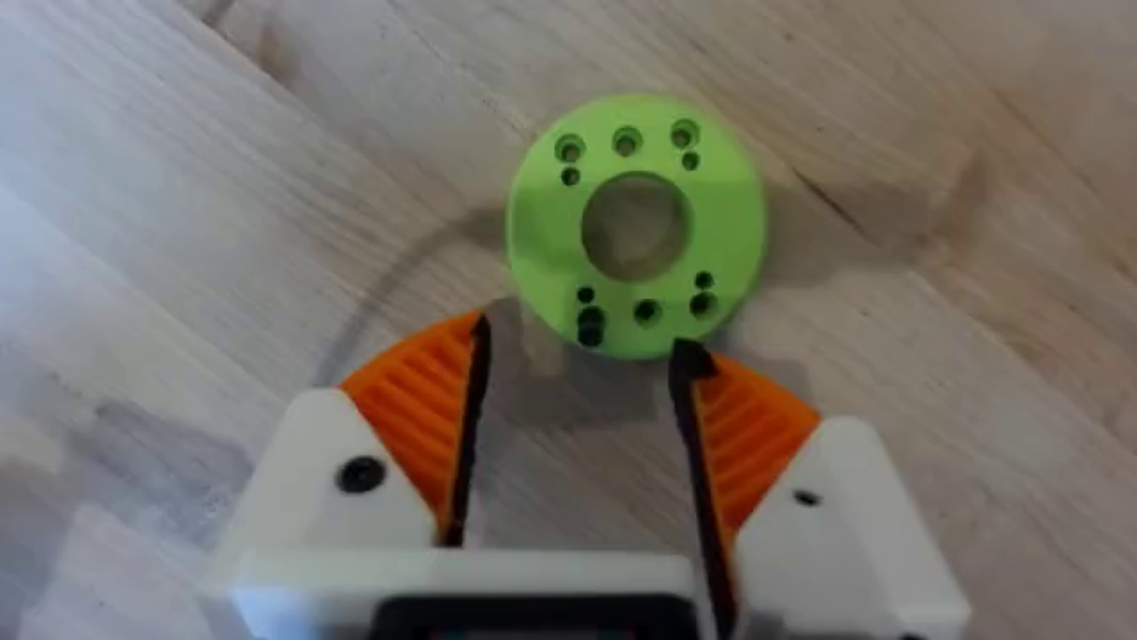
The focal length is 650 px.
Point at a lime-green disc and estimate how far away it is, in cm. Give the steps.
Position in the image: (629, 134)
Edges: (636, 96), (636, 358)
Apparent size = 358 - 96 = 262 px
Real size ≈ 8.6 cm
Distance = focal length · real size / apparent size = 650 · 8.6 / 262 = 21.3 cm
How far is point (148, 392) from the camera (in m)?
0.240
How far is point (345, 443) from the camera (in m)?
0.139
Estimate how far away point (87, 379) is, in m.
0.240
